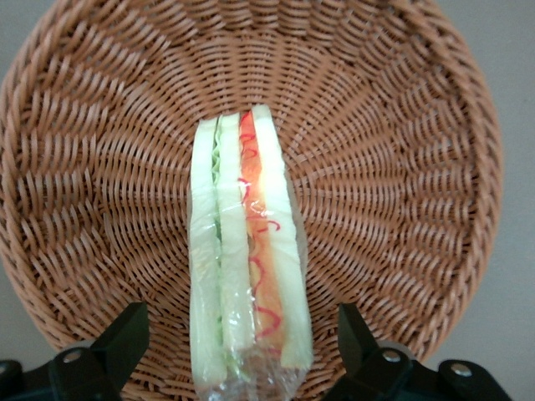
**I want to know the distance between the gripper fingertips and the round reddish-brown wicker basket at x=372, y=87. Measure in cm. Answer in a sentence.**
The round reddish-brown wicker basket at x=372, y=87 is located 16.5 centimeters from the end effector's fingertips.

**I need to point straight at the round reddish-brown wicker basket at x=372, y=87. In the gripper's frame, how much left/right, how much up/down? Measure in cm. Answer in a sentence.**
To center the round reddish-brown wicker basket at x=372, y=87 on the tool axis, the gripper moves 8.2 centimeters to the right and 12.1 centimeters up.

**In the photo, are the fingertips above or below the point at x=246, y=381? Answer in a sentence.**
In the photo, the fingertips are above the point at x=246, y=381.

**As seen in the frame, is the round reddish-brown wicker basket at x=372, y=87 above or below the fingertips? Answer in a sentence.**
The round reddish-brown wicker basket at x=372, y=87 appears above the fingertips in the frame.

